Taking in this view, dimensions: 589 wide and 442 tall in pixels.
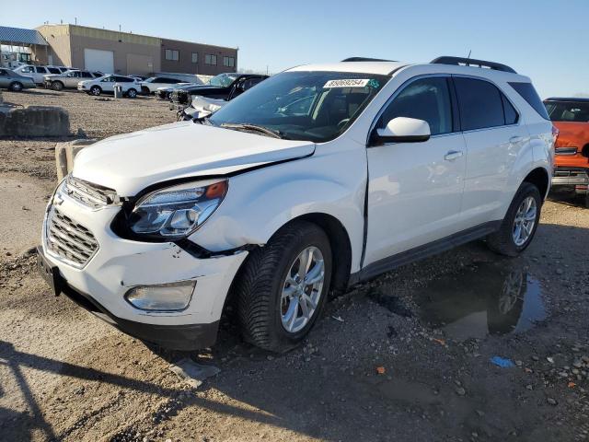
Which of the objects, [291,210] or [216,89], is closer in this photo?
[291,210]

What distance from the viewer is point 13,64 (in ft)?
175

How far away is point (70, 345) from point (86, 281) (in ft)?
2.65

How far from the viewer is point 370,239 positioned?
357 cm

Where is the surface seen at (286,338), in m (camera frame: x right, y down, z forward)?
(-0.05, 0.76, 3.20)

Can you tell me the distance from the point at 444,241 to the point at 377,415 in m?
2.07

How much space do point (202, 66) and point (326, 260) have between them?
7267 cm

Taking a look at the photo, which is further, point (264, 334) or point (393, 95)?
point (393, 95)

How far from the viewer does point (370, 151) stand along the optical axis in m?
3.47

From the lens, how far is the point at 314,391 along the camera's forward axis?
9.67 ft

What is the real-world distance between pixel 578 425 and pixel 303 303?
1763 millimetres

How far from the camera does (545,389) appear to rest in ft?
10.3

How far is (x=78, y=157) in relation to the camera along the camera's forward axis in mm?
3369

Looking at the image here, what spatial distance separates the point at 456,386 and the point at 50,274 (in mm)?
2584

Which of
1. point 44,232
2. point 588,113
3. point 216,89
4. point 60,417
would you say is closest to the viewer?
point 60,417

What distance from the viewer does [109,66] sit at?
61250 millimetres

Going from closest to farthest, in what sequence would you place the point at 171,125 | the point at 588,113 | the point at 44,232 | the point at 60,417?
the point at 60,417
the point at 44,232
the point at 171,125
the point at 588,113

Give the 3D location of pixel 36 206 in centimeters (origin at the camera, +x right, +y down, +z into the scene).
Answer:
(-326, -18, 620)

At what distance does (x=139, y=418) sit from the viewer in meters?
2.63

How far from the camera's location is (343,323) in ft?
12.4

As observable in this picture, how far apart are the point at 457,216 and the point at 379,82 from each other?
147 cm

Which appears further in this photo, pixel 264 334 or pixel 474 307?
pixel 474 307

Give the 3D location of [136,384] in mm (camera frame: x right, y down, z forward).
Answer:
(-934, 966, 2902)
